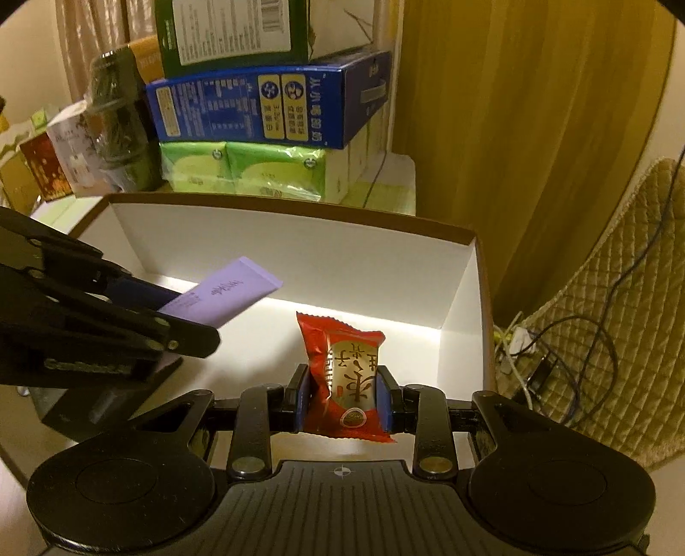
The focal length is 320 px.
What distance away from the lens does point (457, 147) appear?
0.477 metres

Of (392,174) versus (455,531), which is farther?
(392,174)

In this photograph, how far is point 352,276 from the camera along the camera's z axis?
0.835 ft

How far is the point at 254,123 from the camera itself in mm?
310

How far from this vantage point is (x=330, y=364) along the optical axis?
0.418 feet

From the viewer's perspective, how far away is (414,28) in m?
0.337

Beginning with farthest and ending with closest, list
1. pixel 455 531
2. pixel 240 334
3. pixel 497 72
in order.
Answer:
1. pixel 497 72
2. pixel 240 334
3. pixel 455 531

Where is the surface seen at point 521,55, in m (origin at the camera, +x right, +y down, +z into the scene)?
(0.273, -0.367, 0.324)

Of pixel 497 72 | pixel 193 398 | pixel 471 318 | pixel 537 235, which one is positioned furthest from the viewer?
pixel 537 235

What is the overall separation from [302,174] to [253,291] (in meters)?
0.194

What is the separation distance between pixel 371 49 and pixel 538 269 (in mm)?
586

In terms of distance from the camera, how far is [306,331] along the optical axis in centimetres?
14.0

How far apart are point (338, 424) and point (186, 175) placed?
41.1 centimetres

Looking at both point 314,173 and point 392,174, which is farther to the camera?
point 392,174

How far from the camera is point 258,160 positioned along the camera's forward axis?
33.4 centimetres

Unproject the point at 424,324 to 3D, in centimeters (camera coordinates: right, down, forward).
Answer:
(7.4, 2.5, 28.0)

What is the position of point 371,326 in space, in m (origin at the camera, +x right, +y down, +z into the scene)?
(0.027, 0.027, 0.284)

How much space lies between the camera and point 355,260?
24.0cm

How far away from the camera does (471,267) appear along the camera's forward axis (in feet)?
0.658

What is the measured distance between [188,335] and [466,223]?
1.898ft

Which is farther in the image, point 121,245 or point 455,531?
point 121,245

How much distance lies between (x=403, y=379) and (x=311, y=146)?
0.249m

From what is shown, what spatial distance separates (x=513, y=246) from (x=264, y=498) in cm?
69.8
